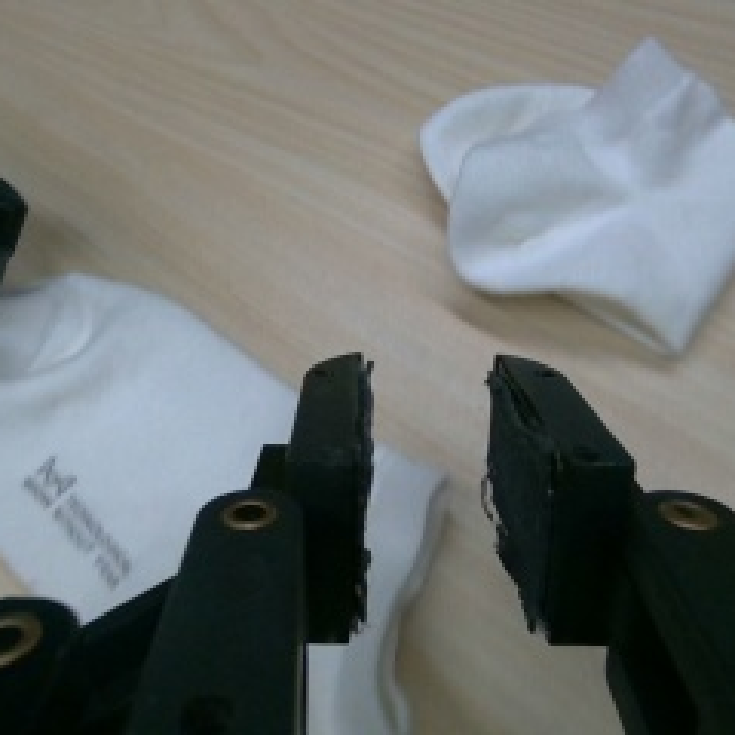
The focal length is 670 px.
Would the fabric near (610, 188) make it through a 0.21m-wide passage? -> yes
